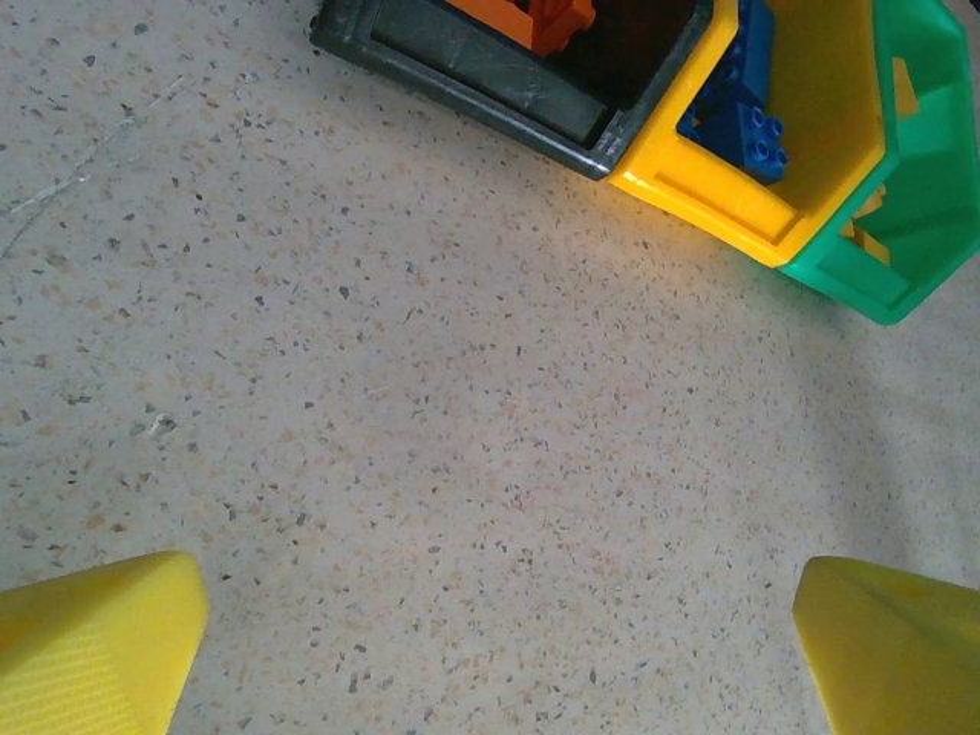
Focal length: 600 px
how far sideways is the green bin at <919, 169> from the tool tip
Answer: The left/right gap between the gripper fingers and the green bin at <919, 169> measures 255 mm to the right.
What's the approach distance from the fingertips to the green bin at <919, 169>?
Answer: To be level with the green bin at <919, 169>, the gripper must still advance 312 mm.
Tell me whether the green bin at <919, 169> is above or below the gripper axis in the wrist view, and how far.
Answer: The TCP, moving up or down in the tool frame to center on the green bin at <919, 169>, needs to go 17 mm up.
